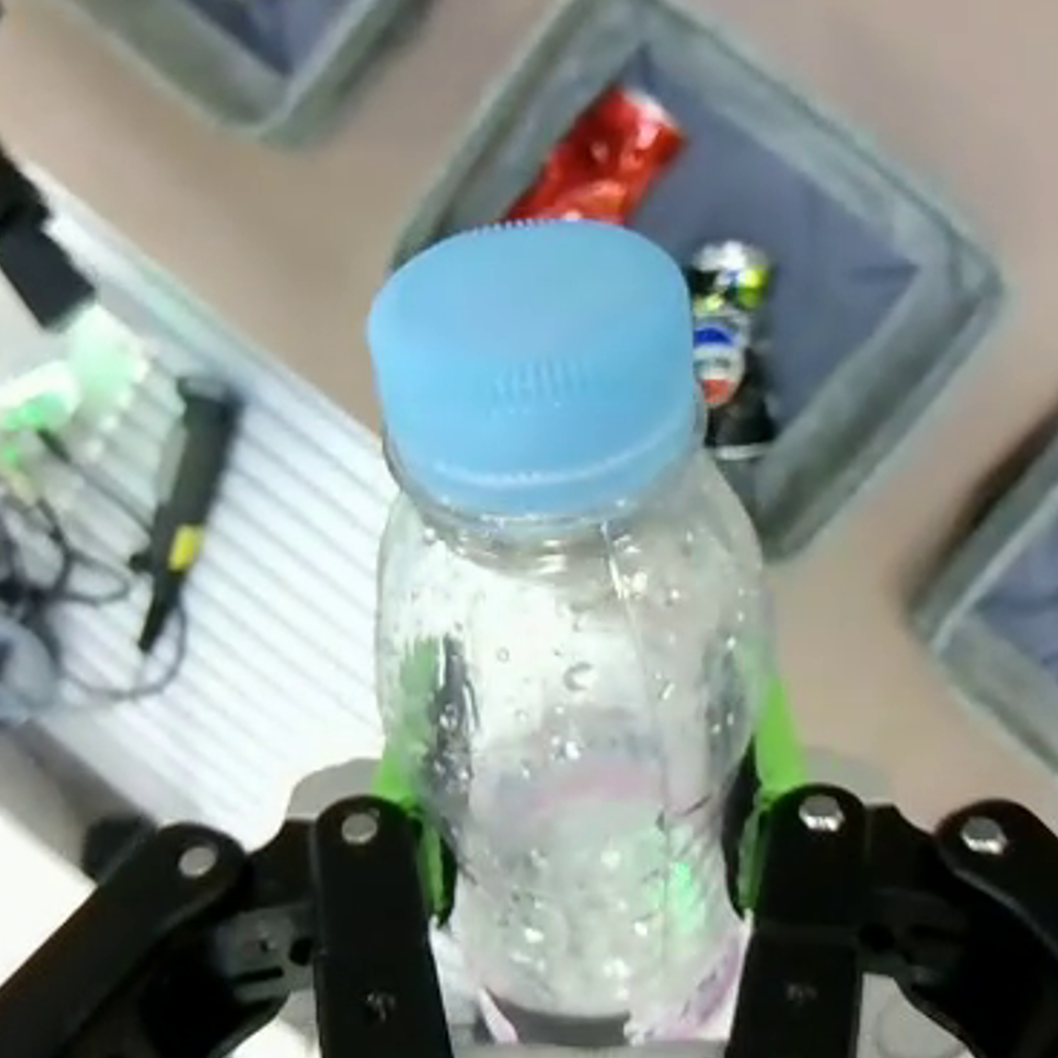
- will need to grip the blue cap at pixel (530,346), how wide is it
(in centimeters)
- About 2.9 cm.
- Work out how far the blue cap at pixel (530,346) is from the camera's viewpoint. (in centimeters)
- Roughly 9.0 cm from the viewpoint.
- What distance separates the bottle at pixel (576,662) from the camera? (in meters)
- That's 0.102 m.
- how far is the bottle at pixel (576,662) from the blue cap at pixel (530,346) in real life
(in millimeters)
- My estimate is 33 mm.
